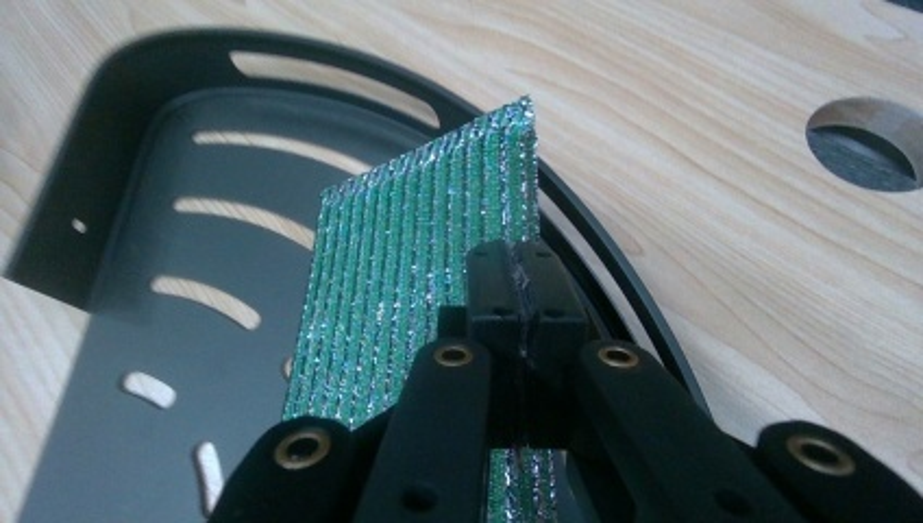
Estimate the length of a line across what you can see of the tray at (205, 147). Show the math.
True size ≈ 19.9 cm
Edge pixels: (33, 482), (320, 42)
Apparent size = √((320 - 33)² + (482 - 42)²) = 525 px
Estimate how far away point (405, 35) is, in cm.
25.7
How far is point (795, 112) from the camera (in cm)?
20.5
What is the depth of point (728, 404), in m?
0.156
